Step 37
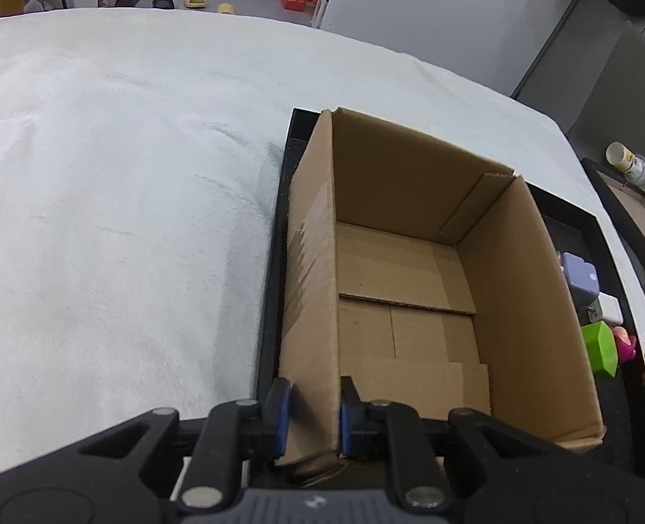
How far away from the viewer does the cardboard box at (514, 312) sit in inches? 9.2
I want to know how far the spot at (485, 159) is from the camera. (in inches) 9.5
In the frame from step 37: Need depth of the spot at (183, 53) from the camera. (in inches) 17.0
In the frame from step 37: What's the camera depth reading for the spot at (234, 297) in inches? 9.6
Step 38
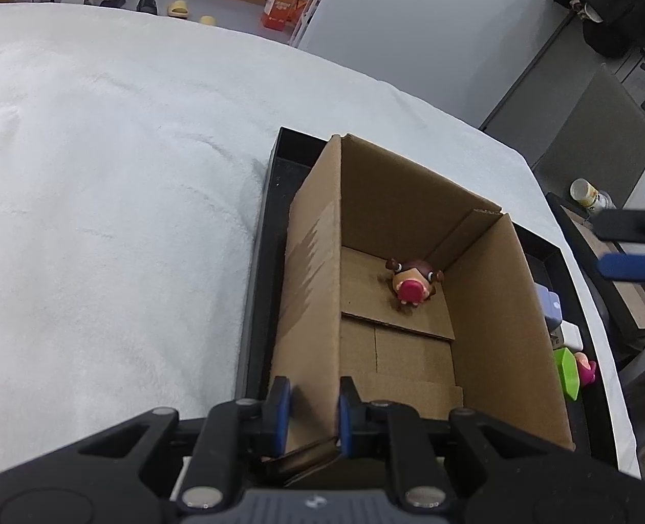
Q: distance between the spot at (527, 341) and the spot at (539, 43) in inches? 67.9
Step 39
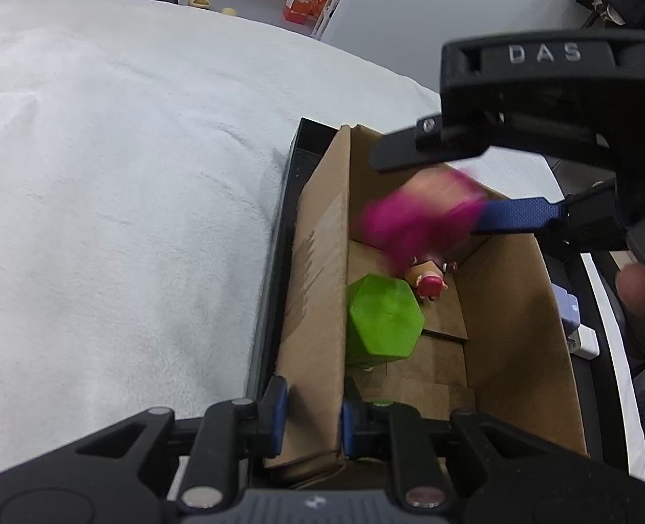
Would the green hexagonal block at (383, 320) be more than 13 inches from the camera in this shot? no
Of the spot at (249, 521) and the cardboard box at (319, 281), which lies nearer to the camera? spot at (249, 521)
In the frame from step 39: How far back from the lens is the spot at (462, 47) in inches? 3.4
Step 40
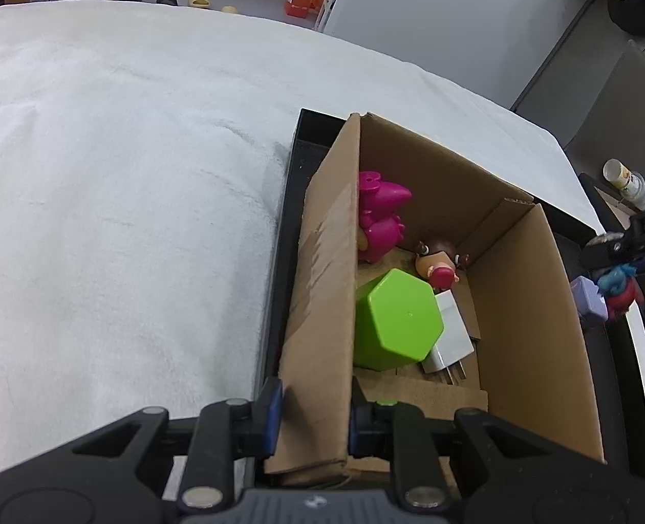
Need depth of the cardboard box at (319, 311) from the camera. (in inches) 6.2
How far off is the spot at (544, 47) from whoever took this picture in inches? 50.8
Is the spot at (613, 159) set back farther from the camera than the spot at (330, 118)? yes
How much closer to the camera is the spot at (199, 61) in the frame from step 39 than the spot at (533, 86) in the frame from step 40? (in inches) 40.0
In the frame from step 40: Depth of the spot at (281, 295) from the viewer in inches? 8.9
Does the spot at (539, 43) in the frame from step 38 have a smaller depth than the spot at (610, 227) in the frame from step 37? no
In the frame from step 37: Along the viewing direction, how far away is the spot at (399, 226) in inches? 11.5
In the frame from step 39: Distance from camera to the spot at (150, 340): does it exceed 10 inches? no
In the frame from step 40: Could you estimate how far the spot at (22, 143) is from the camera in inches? 10.0
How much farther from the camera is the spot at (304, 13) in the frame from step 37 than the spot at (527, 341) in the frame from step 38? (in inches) 64.1
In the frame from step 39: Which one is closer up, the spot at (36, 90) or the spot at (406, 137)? spot at (406, 137)
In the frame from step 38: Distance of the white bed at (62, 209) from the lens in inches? 9.2
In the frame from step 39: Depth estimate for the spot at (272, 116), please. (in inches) 15.4
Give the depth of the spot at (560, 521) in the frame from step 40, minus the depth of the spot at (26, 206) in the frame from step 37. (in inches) -7.7
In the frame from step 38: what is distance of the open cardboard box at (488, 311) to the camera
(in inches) 10.3
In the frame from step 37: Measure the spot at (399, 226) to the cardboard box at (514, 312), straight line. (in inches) 4.3
